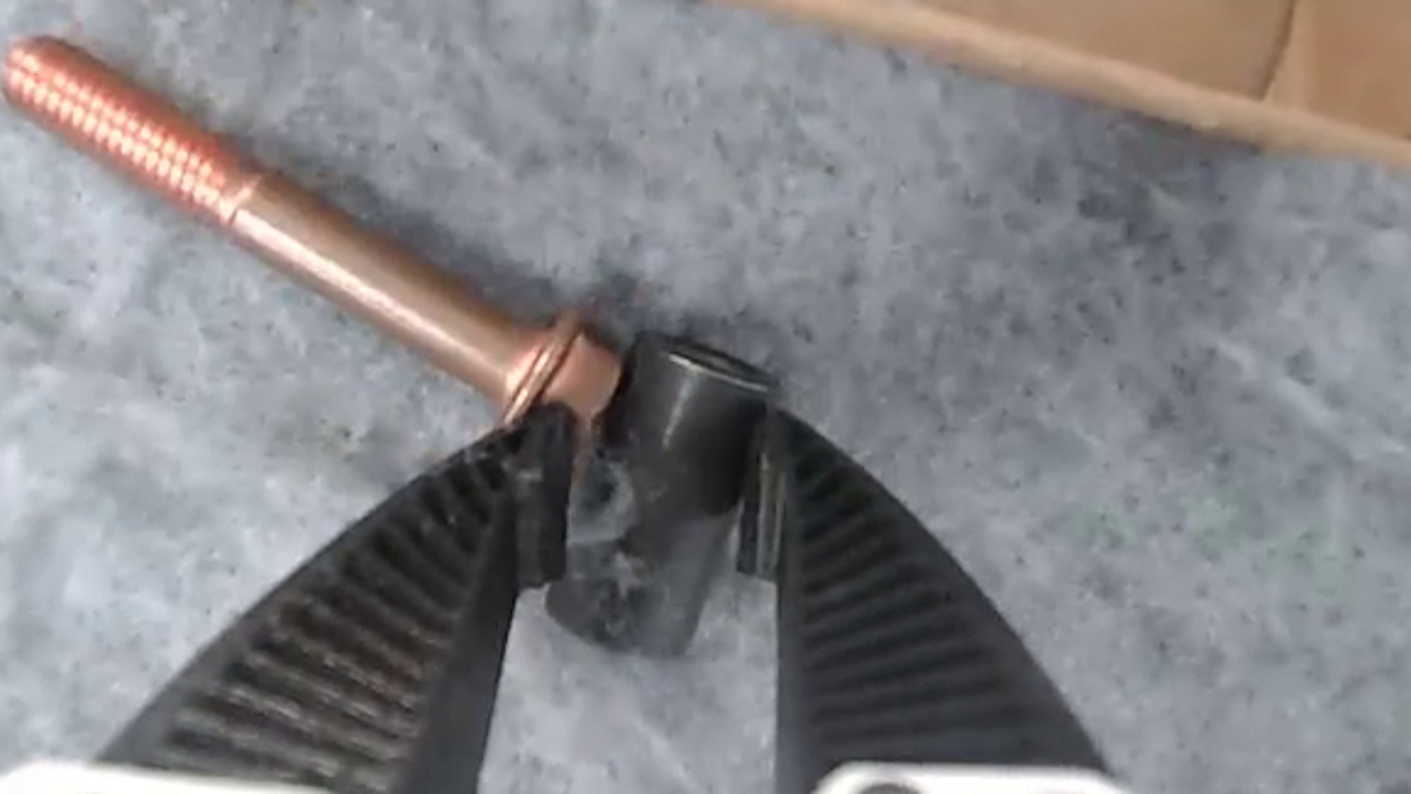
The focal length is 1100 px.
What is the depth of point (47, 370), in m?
0.126
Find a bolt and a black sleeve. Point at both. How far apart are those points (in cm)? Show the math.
Bolt: pixel (289, 221), depth: about 12.0 cm
Black sleeve: pixel (667, 502), depth: about 11.9 cm
Offset in the image plane: about 5.1 cm
Depth offset = 12.0 - 11.9 = 0.1 cm
Distance = sqrt(offset in the image plane^2 + depth offset^2) = sqrt(5.1^2 + 0.1^2) = 5.1 cm
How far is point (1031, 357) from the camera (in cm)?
13.5
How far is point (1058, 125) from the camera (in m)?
0.131
